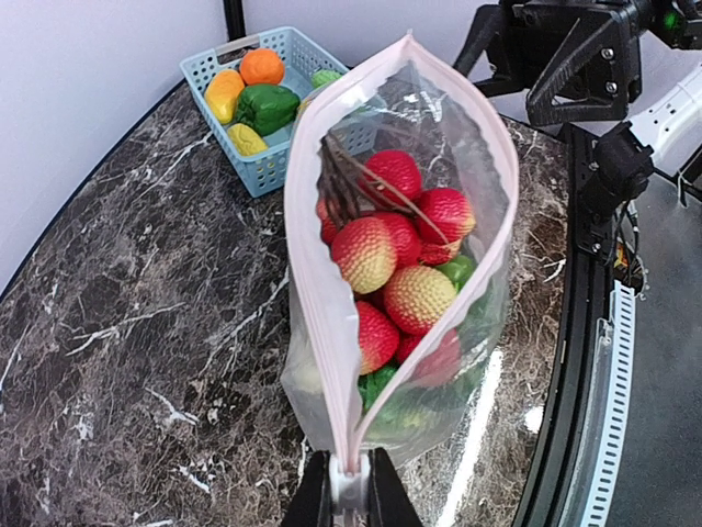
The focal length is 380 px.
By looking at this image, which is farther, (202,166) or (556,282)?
(202,166)

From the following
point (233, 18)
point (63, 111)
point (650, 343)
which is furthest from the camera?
point (233, 18)

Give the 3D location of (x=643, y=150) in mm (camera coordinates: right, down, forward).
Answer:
(384, -145, 356)

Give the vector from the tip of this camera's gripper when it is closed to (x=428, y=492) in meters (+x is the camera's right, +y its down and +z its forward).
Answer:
(0.082, 0.168, 0.222)

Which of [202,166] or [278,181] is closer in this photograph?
[278,181]

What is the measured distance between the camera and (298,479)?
1.049 feet

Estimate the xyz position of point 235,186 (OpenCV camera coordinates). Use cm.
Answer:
(-14.4, -10.6, 48.9)

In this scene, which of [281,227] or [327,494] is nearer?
[327,494]

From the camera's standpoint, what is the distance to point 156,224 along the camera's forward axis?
0.454 meters

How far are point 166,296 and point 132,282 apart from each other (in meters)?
0.054

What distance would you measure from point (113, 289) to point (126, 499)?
9.74 inches

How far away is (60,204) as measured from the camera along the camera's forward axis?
48.2cm

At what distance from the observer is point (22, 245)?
0.428 meters

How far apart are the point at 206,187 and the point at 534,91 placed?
17.16 inches

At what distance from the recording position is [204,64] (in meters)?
0.536

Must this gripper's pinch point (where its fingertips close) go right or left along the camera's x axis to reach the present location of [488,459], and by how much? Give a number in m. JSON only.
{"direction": "right", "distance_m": 0.148}

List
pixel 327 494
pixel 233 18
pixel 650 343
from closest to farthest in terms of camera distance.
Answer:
1. pixel 327 494
2. pixel 650 343
3. pixel 233 18

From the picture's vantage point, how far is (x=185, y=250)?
0.437 m

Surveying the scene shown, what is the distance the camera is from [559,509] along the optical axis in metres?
0.296

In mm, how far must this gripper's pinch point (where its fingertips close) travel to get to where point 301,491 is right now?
25

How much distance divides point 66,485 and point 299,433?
0.281 m

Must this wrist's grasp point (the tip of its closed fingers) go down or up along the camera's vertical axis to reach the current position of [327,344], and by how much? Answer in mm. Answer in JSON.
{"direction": "up", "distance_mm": 35}

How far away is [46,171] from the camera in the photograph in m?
0.436

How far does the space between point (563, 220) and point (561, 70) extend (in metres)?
0.405

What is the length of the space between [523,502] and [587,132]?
0.649 meters

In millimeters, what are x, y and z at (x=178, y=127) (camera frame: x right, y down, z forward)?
(-267, -223, 548)

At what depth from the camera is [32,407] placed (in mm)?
323
